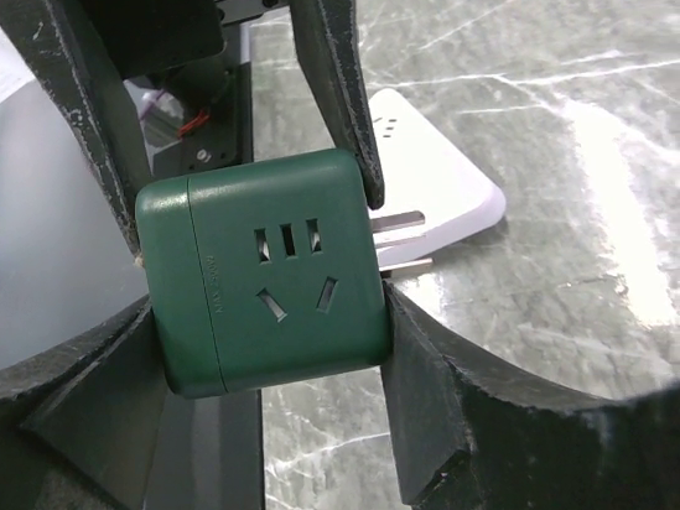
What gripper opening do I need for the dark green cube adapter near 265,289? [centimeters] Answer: It measures about 5.5cm.
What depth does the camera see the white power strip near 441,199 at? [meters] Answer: 0.308m from the camera.
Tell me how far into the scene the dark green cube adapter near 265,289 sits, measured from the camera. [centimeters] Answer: Close to 11.7cm.
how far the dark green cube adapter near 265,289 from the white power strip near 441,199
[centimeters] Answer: approx 21.8cm
